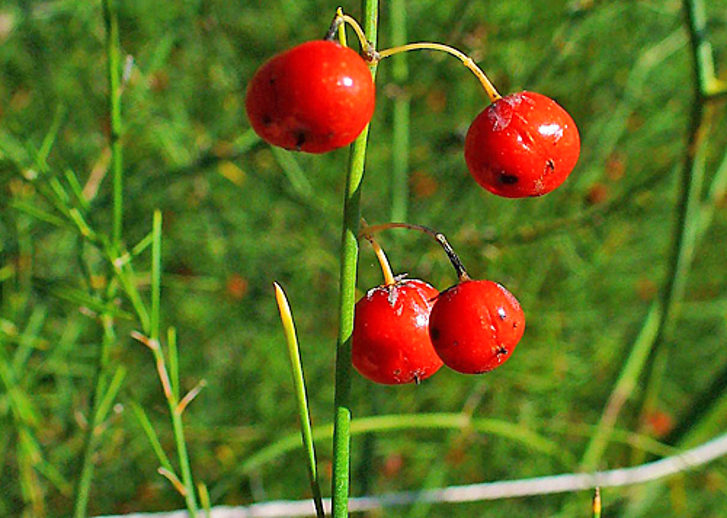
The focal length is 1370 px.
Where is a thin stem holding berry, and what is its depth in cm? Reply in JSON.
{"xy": [448, 51], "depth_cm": 8.3}
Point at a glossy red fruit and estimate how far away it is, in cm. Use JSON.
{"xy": [311, 98], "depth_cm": 7.8}
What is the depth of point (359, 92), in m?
0.078
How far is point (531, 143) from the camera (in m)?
0.086
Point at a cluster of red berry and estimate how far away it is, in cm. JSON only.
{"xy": [493, 159], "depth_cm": 8.6}
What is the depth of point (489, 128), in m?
0.087
